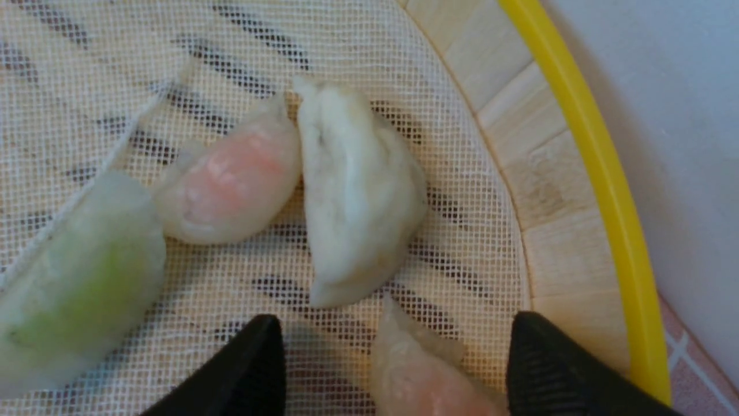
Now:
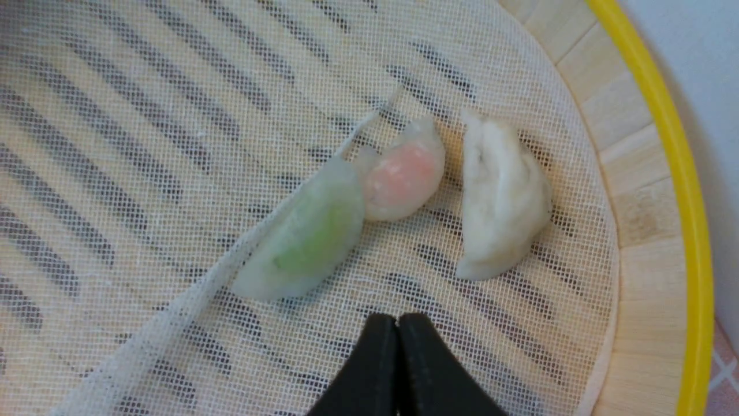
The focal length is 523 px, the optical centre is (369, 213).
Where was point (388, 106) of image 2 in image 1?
[180, 83]
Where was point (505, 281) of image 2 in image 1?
[382, 297]
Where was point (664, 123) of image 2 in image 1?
[547, 57]
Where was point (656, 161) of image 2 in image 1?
[545, 110]
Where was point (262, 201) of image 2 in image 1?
[1, 255]
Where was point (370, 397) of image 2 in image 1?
on the gripper
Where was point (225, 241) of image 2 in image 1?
out of view
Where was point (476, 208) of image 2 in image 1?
[320, 211]
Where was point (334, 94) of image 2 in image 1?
[95, 78]
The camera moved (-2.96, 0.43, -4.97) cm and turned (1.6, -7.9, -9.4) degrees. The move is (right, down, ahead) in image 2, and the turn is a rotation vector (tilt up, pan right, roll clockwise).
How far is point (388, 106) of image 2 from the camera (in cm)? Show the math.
In image 1: (180, 83)
Lens distortion: small
With the camera's turn undone = (180, 83) rotated by (-1.6, 7.9, 9.4) degrees = (280, 81)
Disparity in x = 280 - 388 = -108 px
Pixels from centre = 280 - 369 = -89 px
Depth = (focal length * move right - pixels from centre * move ahead) / disparity = (523 * (-2.96) - (-89) * (-4.97)) / (-108) = (-1548.08 - 442.33) / (-108) = -1990.41 / (-108) = 18.4 cm
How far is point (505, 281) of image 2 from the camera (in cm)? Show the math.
In image 1: (382, 297)
Lens distortion: small
With the camera's turn undone = (382, 297) rotated by (-1.6, 7.9, 9.4) degrees = (439, 320)
Disparity in x = 439 - 505 = -66 px
Pixels from centre = 439 - 369 = 70 px
Depth = (focal length * move right - pixels from centre * move ahead) / disparity = (523 * (-2.96) - 70 * (-4.97)) / (-66) = (-1548.08 - (-347.9)) / (-66) = -1200.18 / (-66) = 18.2 cm
